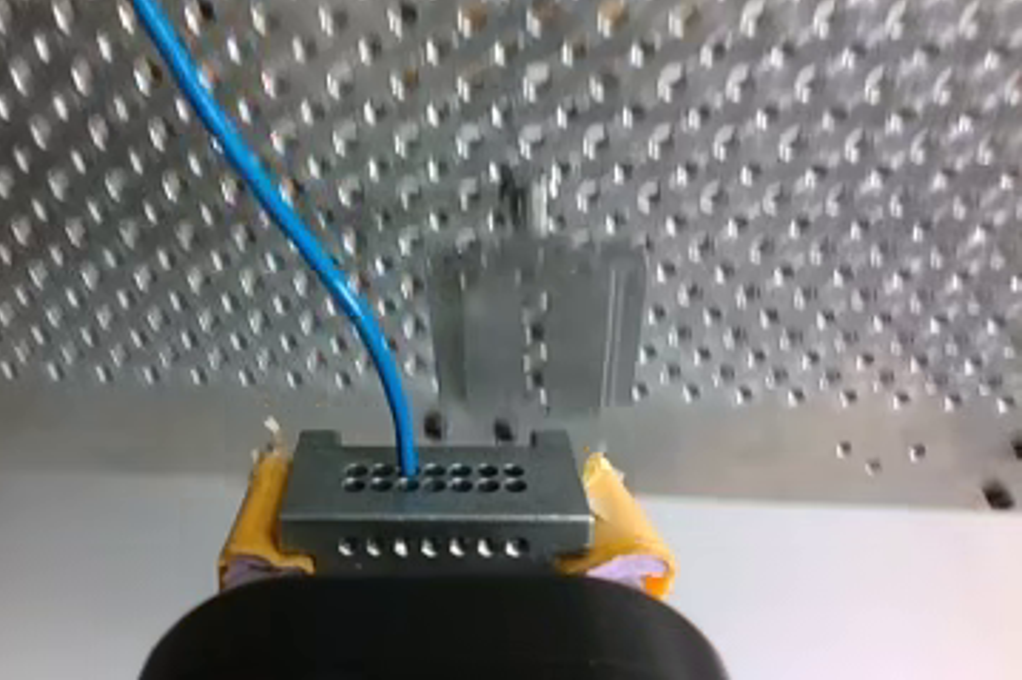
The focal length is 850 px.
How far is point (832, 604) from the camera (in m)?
0.410
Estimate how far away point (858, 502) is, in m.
0.400
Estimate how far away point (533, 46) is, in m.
0.290
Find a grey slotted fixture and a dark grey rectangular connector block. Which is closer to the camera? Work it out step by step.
Grey slotted fixture: pixel (72, 308), depth: about 37.8 cm
Dark grey rectangular connector block: pixel (491, 513), depth: about 11.6 cm
Comparison: 11.6 < 37.8
Closer to the camera: dark grey rectangular connector block
